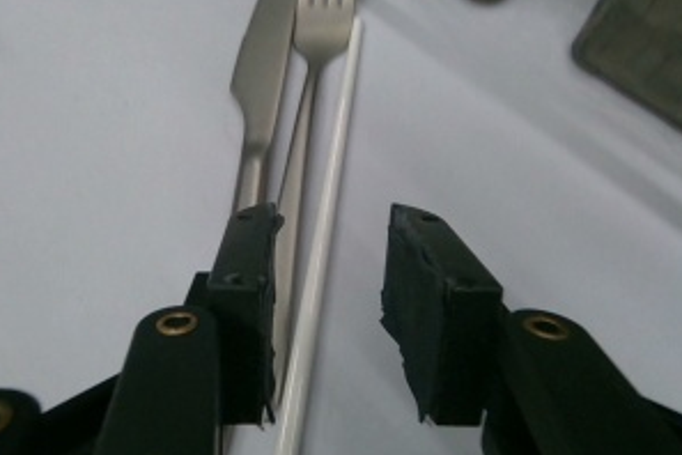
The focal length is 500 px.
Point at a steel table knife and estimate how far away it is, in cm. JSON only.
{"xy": [260, 63], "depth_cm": 19.7}
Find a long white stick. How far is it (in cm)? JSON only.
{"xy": [308, 320], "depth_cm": 15.8}
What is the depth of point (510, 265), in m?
0.158
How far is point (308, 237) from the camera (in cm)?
16.9
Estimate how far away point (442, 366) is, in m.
0.073
